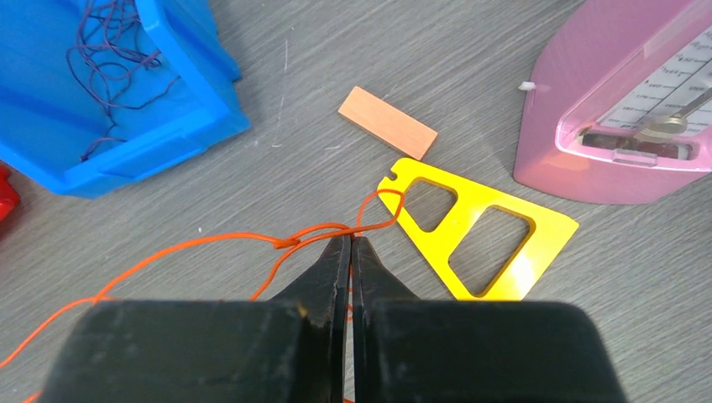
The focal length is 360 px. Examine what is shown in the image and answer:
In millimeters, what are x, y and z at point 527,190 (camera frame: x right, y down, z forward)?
(122, -9, 260)

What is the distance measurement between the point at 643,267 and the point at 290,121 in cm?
27.8

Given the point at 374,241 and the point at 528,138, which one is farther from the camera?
the point at 374,241

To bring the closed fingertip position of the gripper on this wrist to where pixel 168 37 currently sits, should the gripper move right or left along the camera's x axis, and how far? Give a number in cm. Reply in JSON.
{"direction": "left", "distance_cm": 10.7}

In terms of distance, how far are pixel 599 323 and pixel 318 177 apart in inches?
8.79

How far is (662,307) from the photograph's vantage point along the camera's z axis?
0.235 metres

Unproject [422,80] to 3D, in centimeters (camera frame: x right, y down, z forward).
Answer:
(5.1, -9.7, 28.6)

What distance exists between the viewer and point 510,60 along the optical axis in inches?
10.87

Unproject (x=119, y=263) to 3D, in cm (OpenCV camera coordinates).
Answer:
(-20.8, 5.3, 31.4)

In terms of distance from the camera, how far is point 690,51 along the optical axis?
0.131 meters

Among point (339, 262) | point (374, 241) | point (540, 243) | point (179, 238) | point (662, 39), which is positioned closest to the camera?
point (339, 262)

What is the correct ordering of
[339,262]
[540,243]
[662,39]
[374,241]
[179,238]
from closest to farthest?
[339,262] < [662,39] < [540,243] < [374,241] < [179,238]

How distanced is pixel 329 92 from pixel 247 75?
0.078 metres

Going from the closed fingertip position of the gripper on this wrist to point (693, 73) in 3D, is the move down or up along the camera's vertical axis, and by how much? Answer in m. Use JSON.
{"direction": "up", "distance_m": 0.067}

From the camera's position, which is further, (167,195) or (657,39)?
(167,195)

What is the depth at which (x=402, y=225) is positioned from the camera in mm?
258

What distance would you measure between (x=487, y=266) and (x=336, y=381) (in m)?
0.213

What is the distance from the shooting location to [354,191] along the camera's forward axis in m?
0.284

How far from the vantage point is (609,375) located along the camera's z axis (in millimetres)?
31

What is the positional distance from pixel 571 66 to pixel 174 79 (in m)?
0.304

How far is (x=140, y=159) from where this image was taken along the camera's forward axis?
270mm

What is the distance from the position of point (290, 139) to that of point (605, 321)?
26.4cm

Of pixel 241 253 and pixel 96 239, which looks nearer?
pixel 241 253

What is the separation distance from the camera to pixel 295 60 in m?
0.310

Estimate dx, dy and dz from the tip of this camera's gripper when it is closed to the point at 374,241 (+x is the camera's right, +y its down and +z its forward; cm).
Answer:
(1.5, 1.2, 12.6)

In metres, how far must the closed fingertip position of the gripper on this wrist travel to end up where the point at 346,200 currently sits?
0.136

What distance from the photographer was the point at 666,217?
24.2cm
